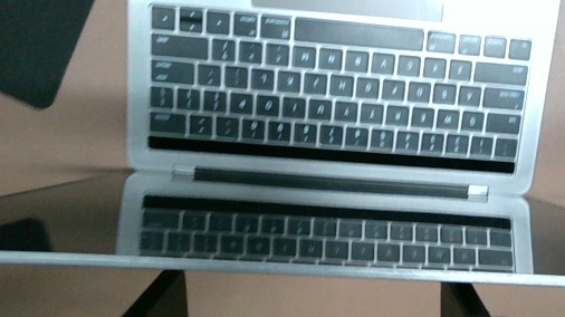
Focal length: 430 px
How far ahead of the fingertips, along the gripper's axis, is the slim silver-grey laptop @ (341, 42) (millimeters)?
151 millimeters
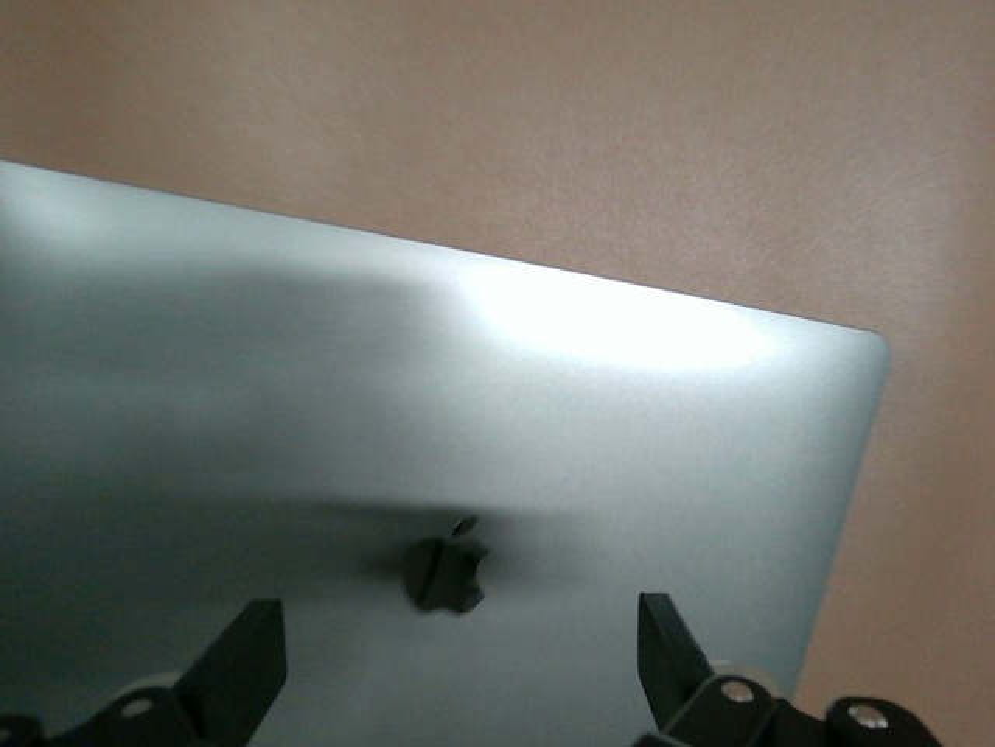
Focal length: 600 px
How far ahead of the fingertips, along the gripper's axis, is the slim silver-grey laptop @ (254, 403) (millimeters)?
31 millimeters
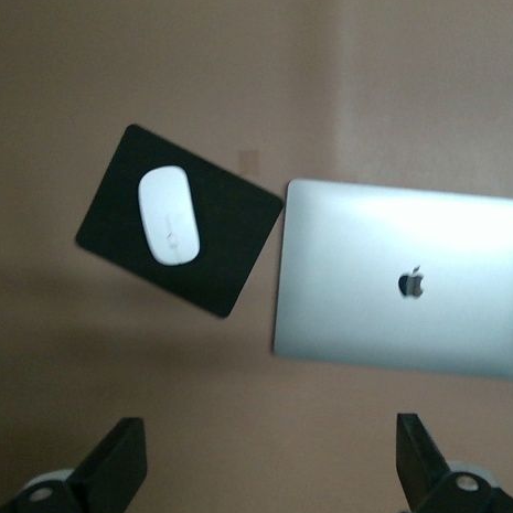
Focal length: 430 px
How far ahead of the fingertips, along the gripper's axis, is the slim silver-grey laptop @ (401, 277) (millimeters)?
338 millimeters
